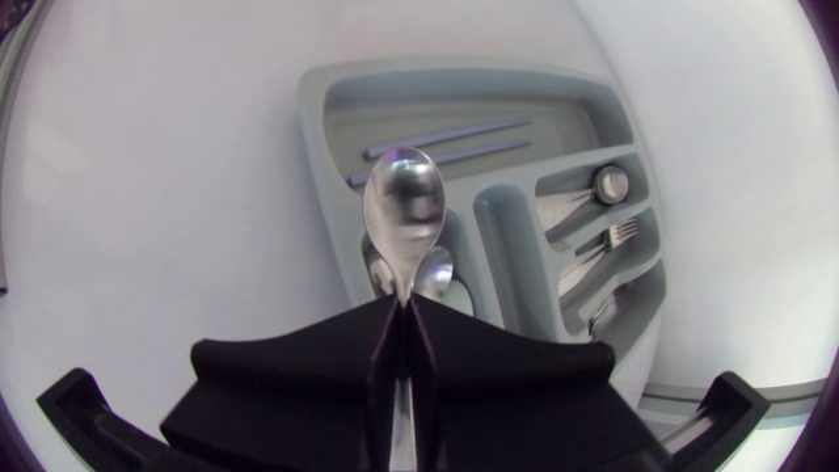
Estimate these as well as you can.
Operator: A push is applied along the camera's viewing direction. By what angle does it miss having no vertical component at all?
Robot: 62°
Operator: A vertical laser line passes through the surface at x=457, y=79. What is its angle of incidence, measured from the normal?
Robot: 86°
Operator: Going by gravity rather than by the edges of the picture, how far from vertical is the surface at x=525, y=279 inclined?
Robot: 14°
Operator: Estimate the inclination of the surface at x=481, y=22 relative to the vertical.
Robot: 90°
